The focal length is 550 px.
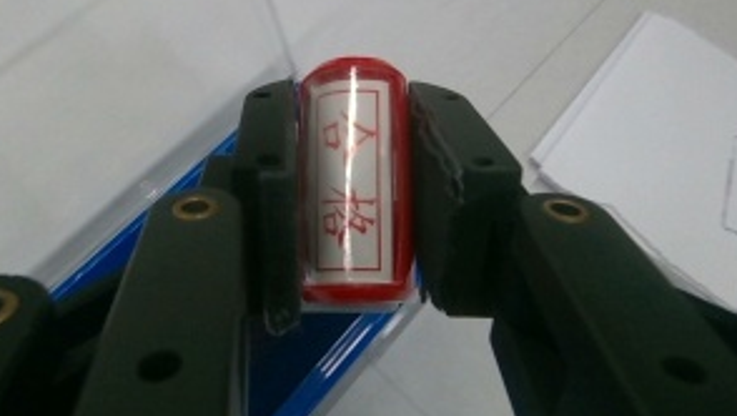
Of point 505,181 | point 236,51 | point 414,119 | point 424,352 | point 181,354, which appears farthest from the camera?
point 236,51

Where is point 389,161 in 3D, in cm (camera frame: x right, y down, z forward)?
(0.4, -0.9, 10.5)

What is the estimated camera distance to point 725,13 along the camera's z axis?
0.262 metres

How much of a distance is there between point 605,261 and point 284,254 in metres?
0.046

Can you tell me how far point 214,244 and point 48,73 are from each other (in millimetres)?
180

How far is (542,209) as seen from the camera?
0.083 metres

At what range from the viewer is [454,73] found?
22.9 cm

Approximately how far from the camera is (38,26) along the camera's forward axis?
209 mm

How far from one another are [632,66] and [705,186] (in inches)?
2.27

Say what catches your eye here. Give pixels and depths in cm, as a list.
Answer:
- paper sheet [685, 169]: 22.3 cm

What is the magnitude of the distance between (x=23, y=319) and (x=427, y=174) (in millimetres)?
67

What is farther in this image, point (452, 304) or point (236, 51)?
point (236, 51)

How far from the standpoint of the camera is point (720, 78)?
0.243 m

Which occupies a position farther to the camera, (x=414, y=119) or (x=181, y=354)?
(x=414, y=119)

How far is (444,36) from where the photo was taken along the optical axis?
23.5cm

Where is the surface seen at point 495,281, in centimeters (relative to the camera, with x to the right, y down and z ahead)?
(2.0, 1.2, 9.2)

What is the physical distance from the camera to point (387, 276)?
0.102m

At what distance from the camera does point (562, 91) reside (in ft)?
0.767
